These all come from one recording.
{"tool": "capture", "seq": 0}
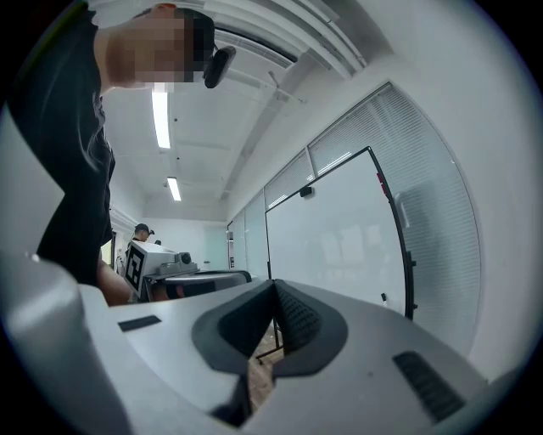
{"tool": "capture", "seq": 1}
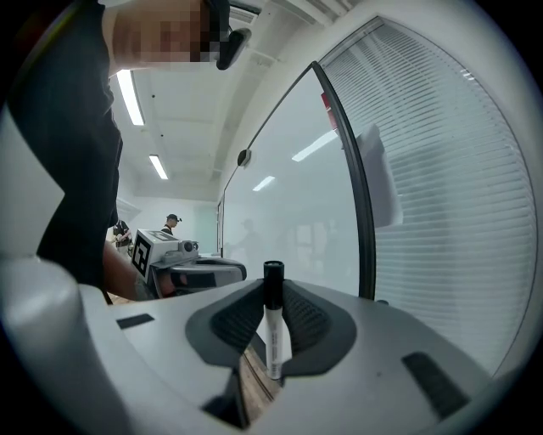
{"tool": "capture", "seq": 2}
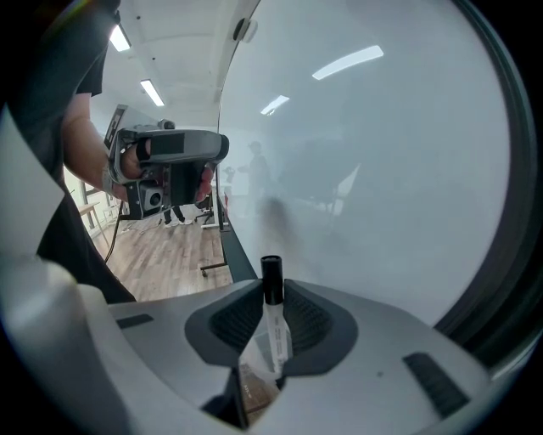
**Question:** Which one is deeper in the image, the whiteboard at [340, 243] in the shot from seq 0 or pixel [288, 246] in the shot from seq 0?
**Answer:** pixel [288, 246] in the shot from seq 0

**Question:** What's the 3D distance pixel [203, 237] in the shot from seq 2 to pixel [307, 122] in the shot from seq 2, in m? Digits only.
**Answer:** 2.64

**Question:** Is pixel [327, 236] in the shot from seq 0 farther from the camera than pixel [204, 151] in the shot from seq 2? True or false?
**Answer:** True.

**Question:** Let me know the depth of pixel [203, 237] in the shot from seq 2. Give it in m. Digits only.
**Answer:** 2.31

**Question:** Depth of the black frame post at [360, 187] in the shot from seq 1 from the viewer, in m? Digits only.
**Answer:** 0.16

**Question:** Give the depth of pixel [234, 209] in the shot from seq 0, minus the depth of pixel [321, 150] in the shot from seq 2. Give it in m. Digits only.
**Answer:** 3.92

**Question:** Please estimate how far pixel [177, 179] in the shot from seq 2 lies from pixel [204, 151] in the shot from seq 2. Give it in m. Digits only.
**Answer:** 0.07

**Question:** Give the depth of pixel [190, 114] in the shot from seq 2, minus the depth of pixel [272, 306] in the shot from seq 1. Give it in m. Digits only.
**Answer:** 3.01

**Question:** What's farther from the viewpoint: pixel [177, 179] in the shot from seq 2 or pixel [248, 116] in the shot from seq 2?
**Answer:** pixel [248, 116] in the shot from seq 2

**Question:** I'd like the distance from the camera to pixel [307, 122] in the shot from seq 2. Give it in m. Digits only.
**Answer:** 0.12

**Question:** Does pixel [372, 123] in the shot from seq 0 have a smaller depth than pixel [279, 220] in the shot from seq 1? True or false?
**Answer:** False.

